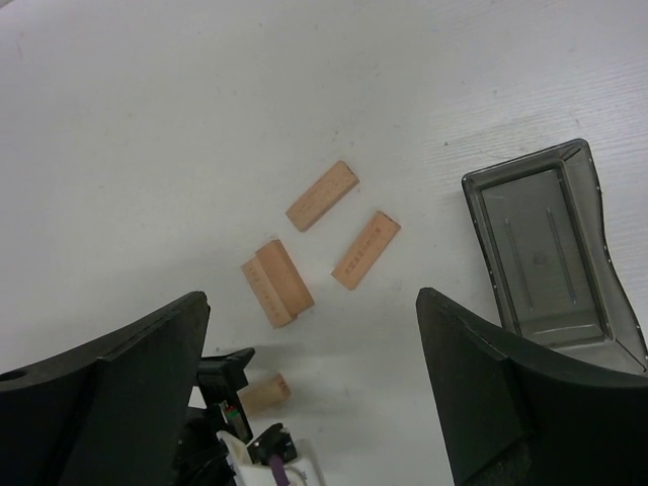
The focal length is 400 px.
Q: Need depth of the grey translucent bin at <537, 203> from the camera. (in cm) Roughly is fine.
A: 32 cm
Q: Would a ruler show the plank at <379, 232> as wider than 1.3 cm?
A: Yes
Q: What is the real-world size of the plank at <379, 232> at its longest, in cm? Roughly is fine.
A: 7 cm
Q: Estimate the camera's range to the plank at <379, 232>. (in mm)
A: 358 mm
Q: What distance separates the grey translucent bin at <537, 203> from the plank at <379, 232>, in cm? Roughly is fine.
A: 13 cm
